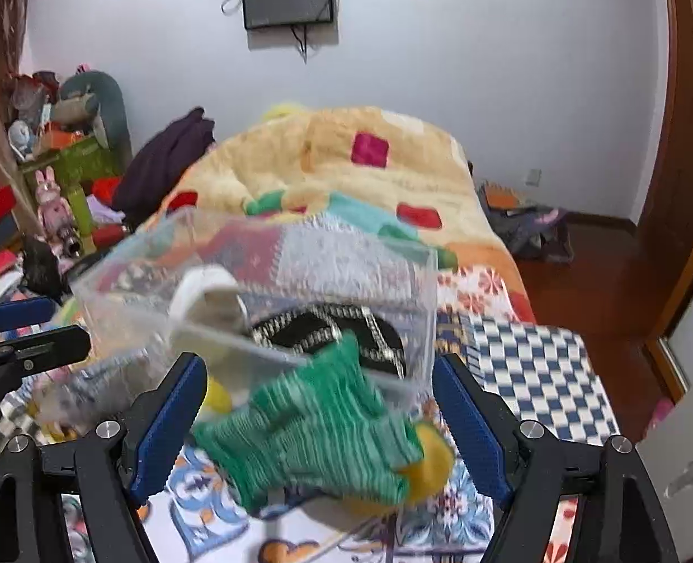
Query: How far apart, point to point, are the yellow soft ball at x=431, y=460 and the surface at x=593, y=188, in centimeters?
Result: My estimate is 212 centimeters.
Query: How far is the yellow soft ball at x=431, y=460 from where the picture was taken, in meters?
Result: About 0.14 meters.
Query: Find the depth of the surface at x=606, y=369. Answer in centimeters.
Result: I'd estimate 94 centimeters.
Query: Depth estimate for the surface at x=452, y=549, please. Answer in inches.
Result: Estimated at 6 inches.
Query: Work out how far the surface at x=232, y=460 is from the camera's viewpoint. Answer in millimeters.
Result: Around 161 millimeters.
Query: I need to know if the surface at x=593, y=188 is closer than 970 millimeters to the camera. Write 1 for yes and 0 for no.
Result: 0
